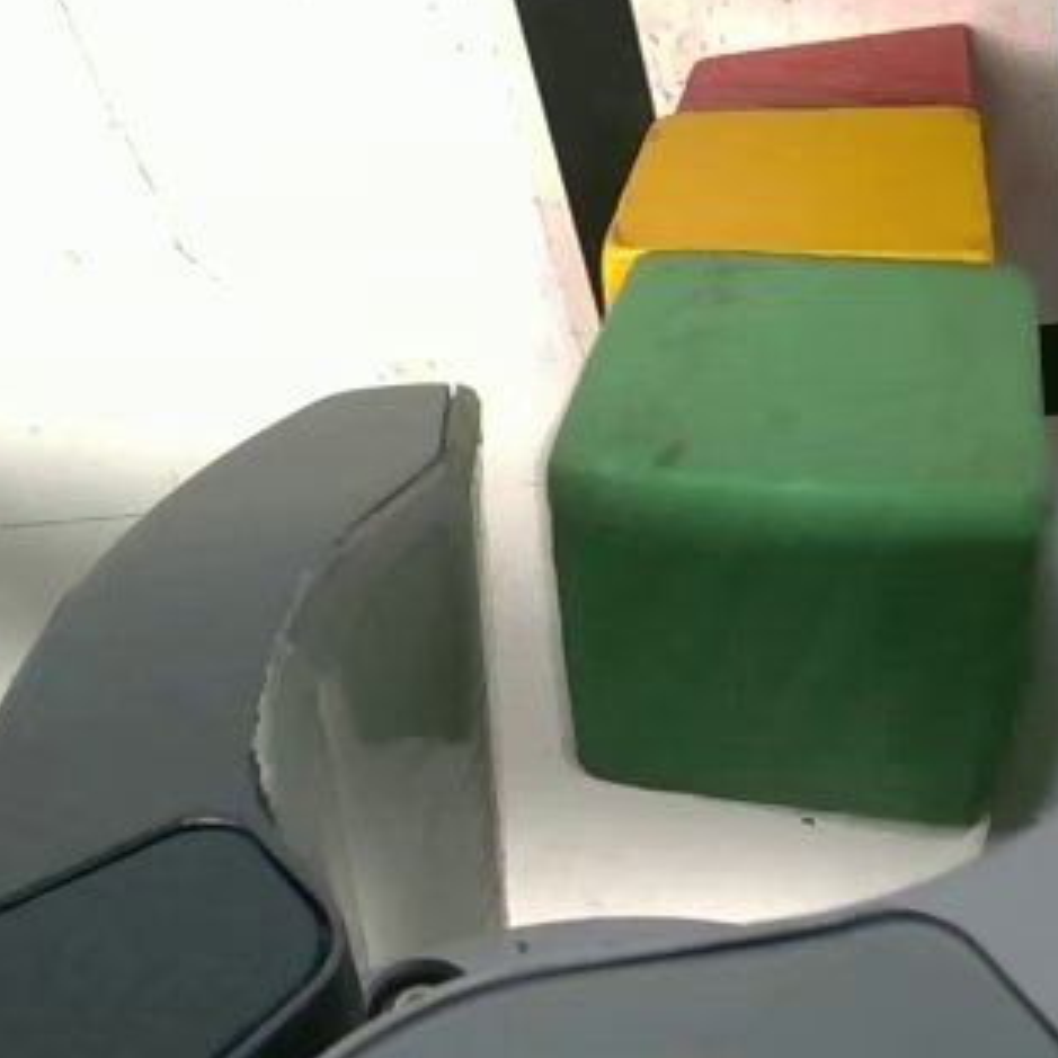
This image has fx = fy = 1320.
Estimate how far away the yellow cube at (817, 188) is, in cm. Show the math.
Real size: about 4.1 cm
Endpoints: (620, 208), (984, 172)
Apparent size = sqrt((984 - 620)^2 + (208 - 172)^2) = 366 px
Depth = focal length * real size / apparent size = 1320 * 4.1 / 366 = 14.8 cm
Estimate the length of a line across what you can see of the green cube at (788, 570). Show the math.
Real size: about 5.3 cm
Endpoints: (763, 804), (823, 263)
Apparent size = sqrt((823 - 763)^2 + (804 - 263)^2) = 544 px
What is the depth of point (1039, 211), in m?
0.208
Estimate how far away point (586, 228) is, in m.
0.230
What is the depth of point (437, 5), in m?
0.213
